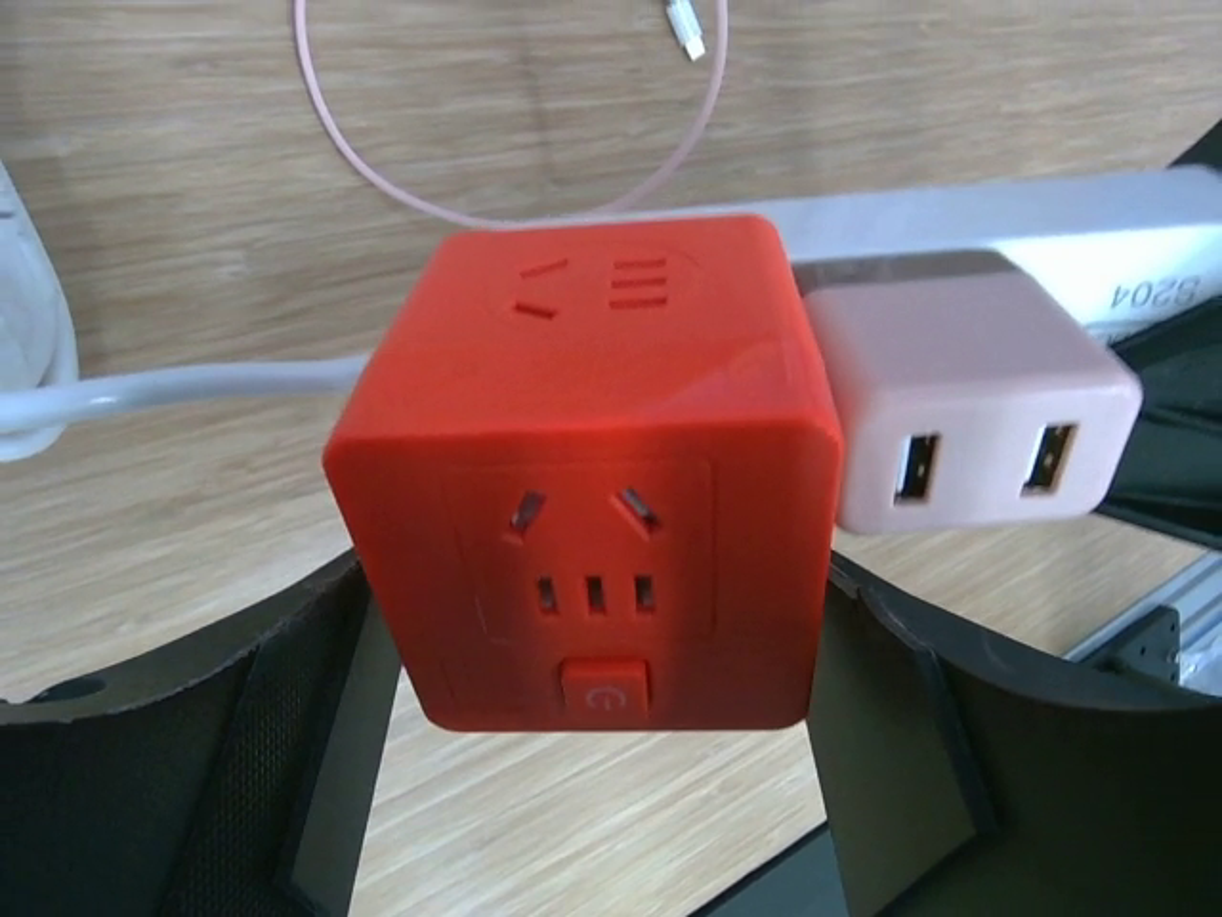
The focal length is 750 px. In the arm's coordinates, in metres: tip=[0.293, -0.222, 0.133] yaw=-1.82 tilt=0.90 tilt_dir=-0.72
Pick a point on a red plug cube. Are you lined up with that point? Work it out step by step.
Red plug cube: at (583, 457)
Going straight down, the gripper lands at: (422, 484)
Error right in the picture ≈ -0.033 m, after correcting for the viewing angle (in raw pixels, the point is right of the landing spot)
Error up in the picture ≈ 0.026 m
Picture right, in the arm's axes = (cos(yaw), sin(yaw)) = (cos(-1.82), sin(-1.82)) = (-0.247, -0.969)
Picture up, in the arm's axes = (-sin(yaw), cos(yaw)) = (0.969, -0.247)
Move = error right * picture right + error up * picture up = -0.033 * (-0.247, -0.969) + 0.026 * (0.969, -0.247) = (0.033, 0.026) m
Target = tip + move = (0.293, -0.222) + (0.033, 0.026) = (0.326, -0.196) m
Length of the move = sqrt(0.033^2 + 0.026^2) = 0.042 m
Lined up (within 0.02 m)? 0.042 >= 0.02, so no
